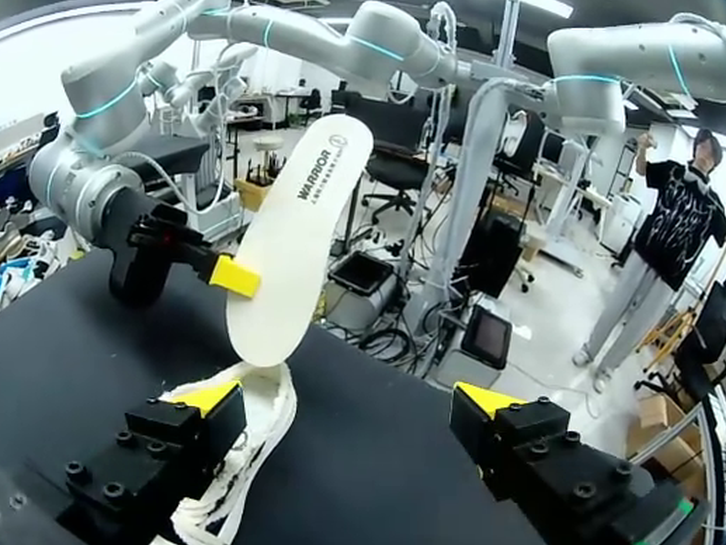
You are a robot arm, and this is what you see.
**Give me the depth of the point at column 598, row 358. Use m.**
1.59 metres or so.

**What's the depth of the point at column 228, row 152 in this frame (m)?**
About 2.26 metres from the camera.

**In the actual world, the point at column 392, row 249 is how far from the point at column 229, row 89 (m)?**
It comes to 1.29 metres.

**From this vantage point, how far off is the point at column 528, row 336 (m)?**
It's about 1.70 metres away.

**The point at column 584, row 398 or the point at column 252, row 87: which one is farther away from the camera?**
The point at column 252, row 87 is further away.

